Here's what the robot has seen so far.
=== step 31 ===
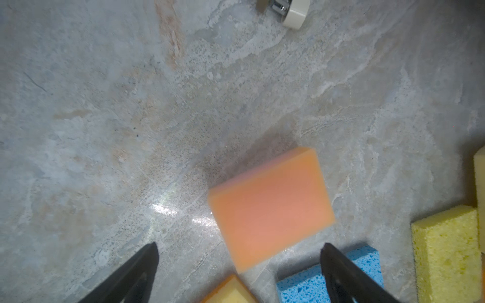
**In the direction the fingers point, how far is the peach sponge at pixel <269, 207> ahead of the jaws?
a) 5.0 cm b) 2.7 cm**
a

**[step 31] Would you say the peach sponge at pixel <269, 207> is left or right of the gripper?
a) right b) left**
a

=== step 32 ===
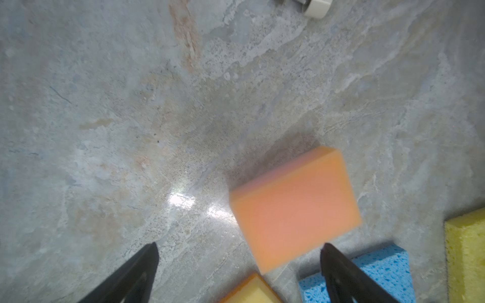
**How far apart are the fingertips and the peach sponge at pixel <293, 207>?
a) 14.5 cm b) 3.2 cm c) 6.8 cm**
c

